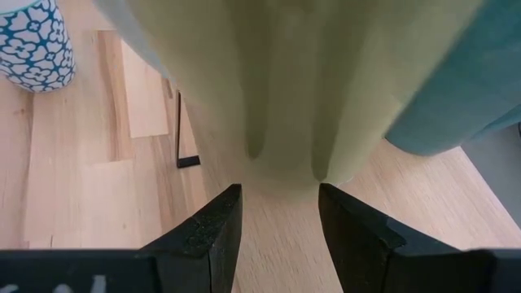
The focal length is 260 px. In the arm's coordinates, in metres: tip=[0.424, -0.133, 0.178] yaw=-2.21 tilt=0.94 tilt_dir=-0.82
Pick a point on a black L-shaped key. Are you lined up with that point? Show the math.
Black L-shaped key: pixel (188, 162)
Spot straight below the gripper: (259, 220)
Gap right in the image ≈ -0.048 m
Gap up in the image ≈ 0.101 m
Image right, in the arm's axes = (cos(yaw), sin(yaw)) = (cos(-2.21), sin(-2.21)) = (-0.597, -0.803)
Image up, in the arm's axes = (-sin(yaw), cos(yaw)) = (0.803, -0.597)
Move = gap right · image right + gap up · image up = -0.048 · (-0.597, -0.803) + 0.101 · (0.803, -0.597) = (0.110, -0.022) m
Goal = tip + move = (0.424, -0.133) + (0.110, -0.022) = (0.534, -0.155) m
Distance to move = √(0.110² + (-0.022)²) = 0.112 m
Lined up (within 0.02 m)? 0.112 ≥ 0.02, so no
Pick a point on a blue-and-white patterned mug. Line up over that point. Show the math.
Blue-and-white patterned mug: pixel (32, 44)
Spot straight below the gripper: (259, 220)
Gap right in the image ≈ -0.196 m
Gap up in the image ≈ 0.163 m
Image right, in the arm's axes = (cos(yaw), sin(yaw)) = (cos(-2.21), sin(-2.21)) = (-0.597, -0.803)
Image up, in the arm's axes = (-sin(yaw), cos(yaw)) = (0.803, -0.597)
Move = gap right · image right + gap up · image up = -0.196 · (-0.597, -0.803) + 0.163 · (0.803, -0.597) = (0.248, 0.060) m
Goal = tip + move = (0.424, -0.133) + (0.248, 0.060) = (0.672, -0.073) m
Distance to move = √(0.248² + 0.060²) = 0.255 m
Lined up before the move (within 0.02 m)? 0.255 ≥ 0.02, so no
